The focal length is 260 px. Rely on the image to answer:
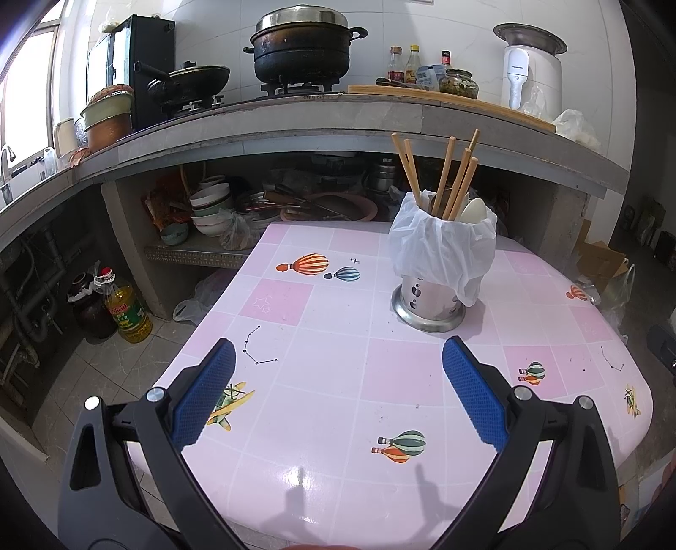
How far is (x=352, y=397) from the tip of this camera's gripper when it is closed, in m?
0.176

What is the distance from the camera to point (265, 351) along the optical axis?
32.0 cm

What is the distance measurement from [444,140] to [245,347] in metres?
0.469

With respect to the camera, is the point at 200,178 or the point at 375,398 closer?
the point at 375,398

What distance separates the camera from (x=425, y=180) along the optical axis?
0.824 meters

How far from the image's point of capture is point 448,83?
1.929 ft

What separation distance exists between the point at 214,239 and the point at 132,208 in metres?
0.376

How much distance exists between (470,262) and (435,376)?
144 millimetres

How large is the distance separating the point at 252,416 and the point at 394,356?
188 millimetres

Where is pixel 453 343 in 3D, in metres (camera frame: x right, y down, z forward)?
(0.047, 0.031, 0.097)

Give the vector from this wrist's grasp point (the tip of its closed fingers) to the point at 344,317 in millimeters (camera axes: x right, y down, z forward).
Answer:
(7, 35, 243)

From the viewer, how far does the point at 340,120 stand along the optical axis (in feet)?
1.354

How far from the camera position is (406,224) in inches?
11.73

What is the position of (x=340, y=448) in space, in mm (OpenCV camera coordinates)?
(0, 179, 216)

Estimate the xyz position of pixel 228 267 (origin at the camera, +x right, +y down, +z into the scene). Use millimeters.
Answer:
(-349, -7, 763)

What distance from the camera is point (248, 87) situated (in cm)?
84.8

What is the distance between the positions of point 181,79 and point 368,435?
934 millimetres

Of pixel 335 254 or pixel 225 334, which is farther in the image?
pixel 335 254

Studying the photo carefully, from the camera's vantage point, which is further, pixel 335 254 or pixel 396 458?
pixel 335 254

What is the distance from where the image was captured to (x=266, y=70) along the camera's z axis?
50.7cm

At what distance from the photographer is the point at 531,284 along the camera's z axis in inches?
16.55

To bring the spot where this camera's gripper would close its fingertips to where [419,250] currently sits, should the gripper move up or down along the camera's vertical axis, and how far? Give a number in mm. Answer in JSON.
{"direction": "up", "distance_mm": 56}

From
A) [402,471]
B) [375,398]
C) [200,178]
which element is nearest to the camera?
[402,471]

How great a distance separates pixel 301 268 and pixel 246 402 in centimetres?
26.8

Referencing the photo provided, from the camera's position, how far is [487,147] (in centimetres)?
39.1

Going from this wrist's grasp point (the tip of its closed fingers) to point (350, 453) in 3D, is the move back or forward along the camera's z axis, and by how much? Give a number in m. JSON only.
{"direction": "forward", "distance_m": 0.080}

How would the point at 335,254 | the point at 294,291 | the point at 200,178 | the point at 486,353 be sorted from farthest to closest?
1. the point at 200,178
2. the point at 335,254
3. the point at 294,291
4. the point at 486,353
